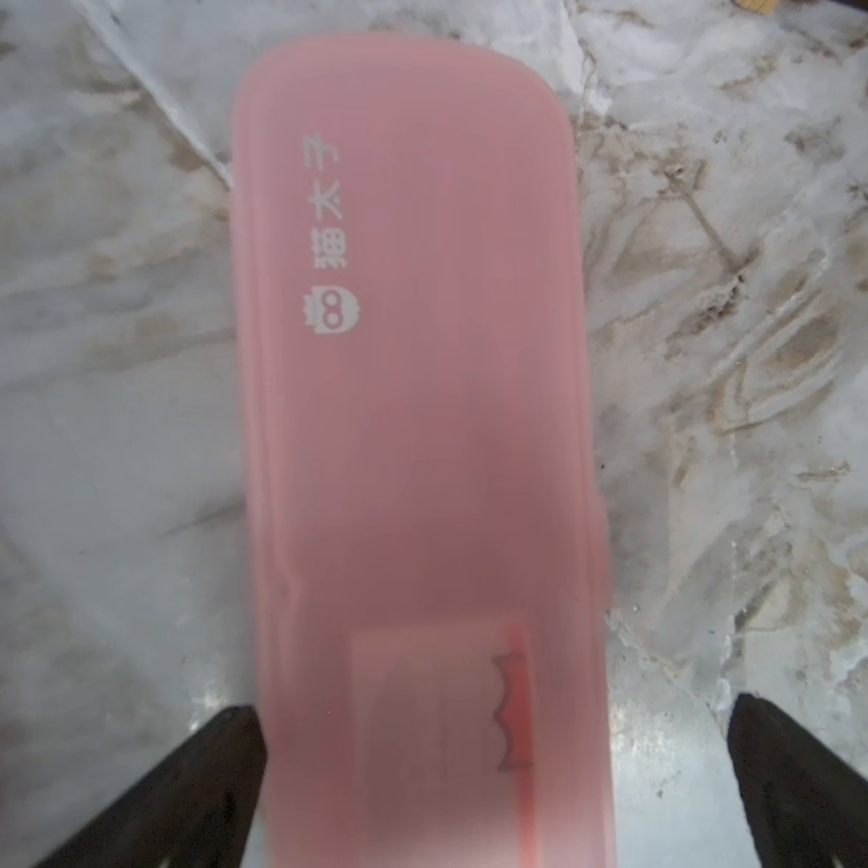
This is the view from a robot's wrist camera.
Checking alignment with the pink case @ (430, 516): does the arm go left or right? Left
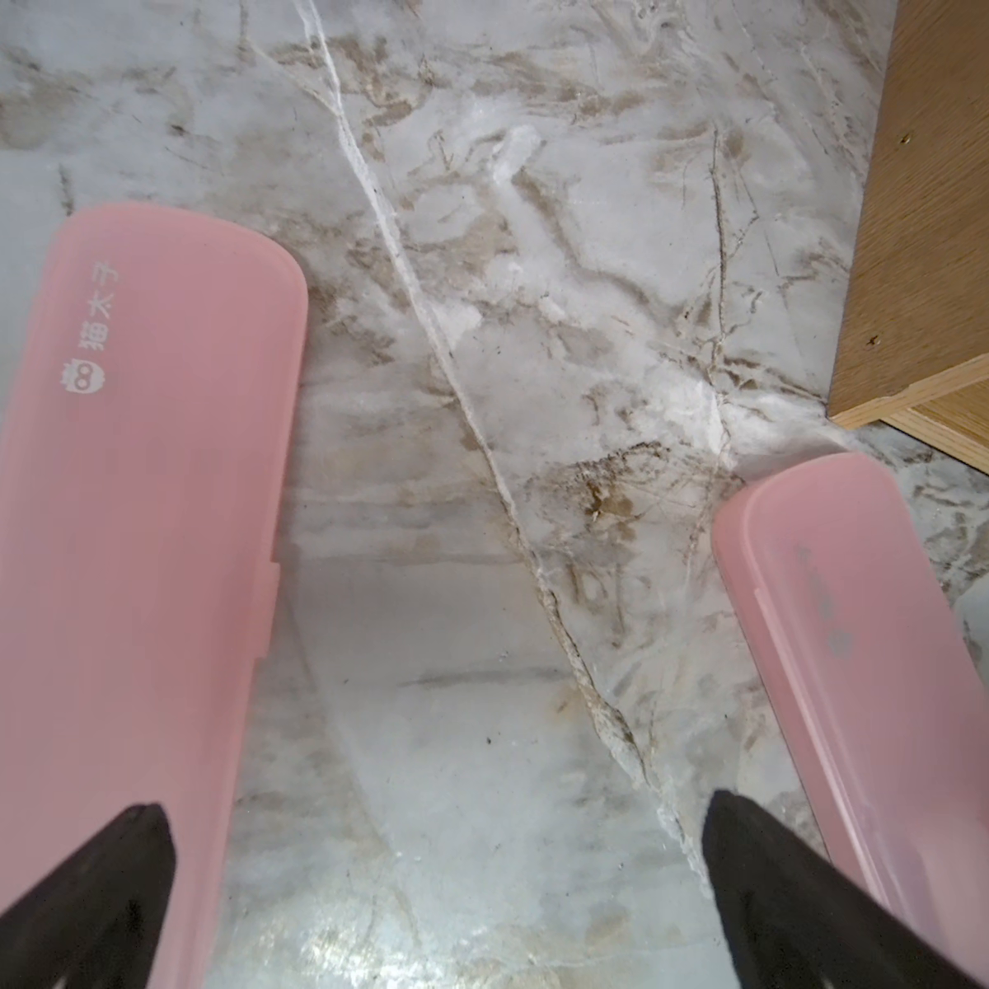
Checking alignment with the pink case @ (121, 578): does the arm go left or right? Left
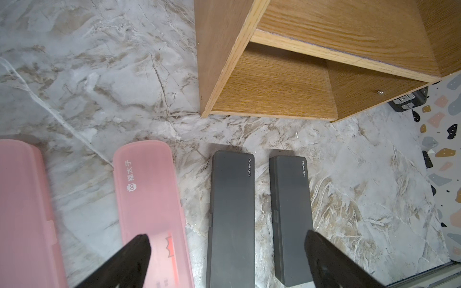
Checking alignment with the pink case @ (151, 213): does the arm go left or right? Left
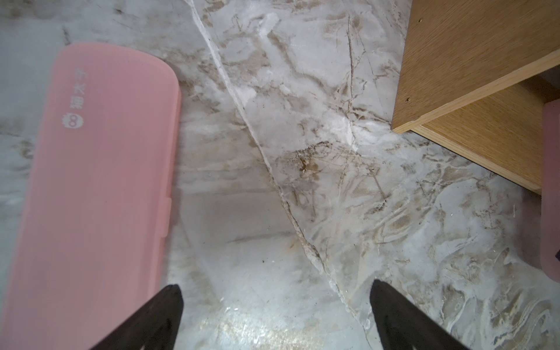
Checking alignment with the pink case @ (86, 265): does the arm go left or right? Left
